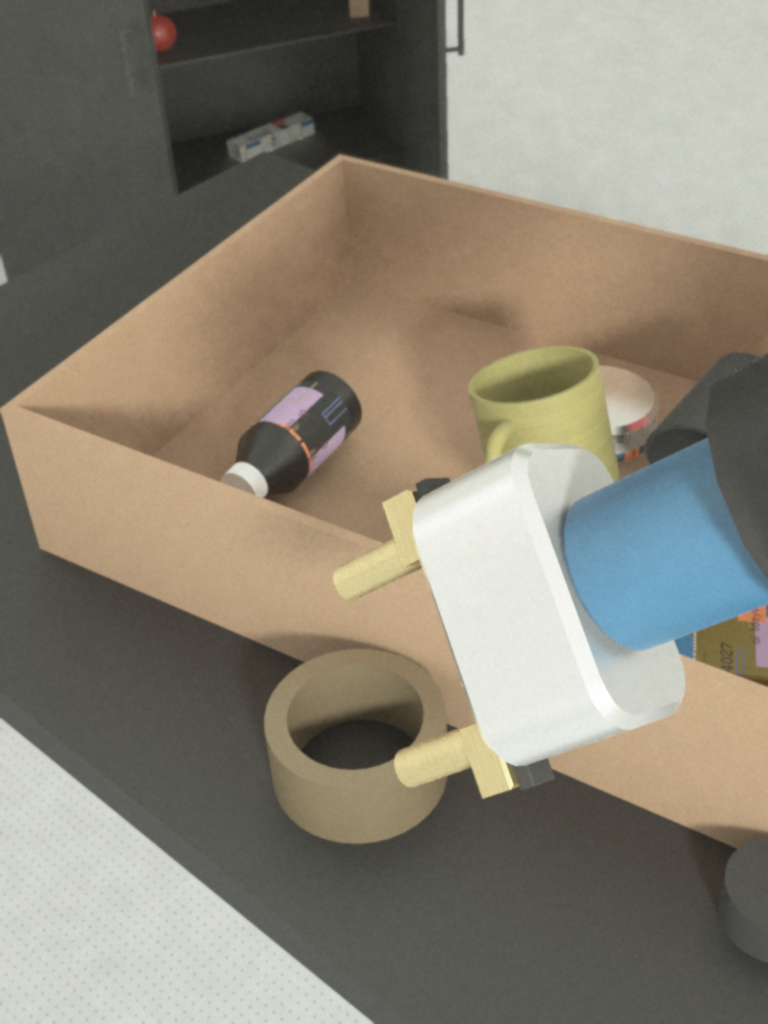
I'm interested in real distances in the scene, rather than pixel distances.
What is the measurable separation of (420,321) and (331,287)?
0.09 metres

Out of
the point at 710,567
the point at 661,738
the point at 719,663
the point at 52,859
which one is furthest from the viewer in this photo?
the point at 52,859

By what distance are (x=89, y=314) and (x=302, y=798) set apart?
0.59 metres

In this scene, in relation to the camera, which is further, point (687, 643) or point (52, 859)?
point (52, 859)

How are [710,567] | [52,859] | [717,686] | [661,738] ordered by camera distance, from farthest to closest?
[52,859] → [661,738] → [717,686] → [710,567]

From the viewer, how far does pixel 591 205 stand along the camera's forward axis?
3114 millimetres

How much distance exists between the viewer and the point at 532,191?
317.9 cm

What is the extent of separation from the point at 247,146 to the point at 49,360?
174.2 cm

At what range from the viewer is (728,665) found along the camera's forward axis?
80.3 centimetres

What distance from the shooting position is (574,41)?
3.86 m

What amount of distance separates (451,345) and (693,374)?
0.640 ft

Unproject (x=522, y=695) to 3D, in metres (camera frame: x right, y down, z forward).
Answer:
(0.043, 0.057, 0.413)

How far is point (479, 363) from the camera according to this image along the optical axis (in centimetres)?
107.3

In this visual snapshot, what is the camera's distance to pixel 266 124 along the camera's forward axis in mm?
2883

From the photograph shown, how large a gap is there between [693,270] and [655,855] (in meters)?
0.46

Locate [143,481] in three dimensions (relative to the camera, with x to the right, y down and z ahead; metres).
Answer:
(-0.146, -0.019, 0.816)

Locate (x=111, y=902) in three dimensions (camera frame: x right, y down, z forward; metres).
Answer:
(-0.355, 0.509, 1.748)

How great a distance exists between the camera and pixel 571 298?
3.472 ft

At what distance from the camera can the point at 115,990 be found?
165.2 centimetres

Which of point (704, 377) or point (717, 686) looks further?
point (704, 377)

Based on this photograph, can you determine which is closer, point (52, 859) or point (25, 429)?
point (25, 429)

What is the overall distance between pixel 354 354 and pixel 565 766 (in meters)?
0.45

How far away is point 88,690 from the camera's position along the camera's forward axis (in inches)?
32.61
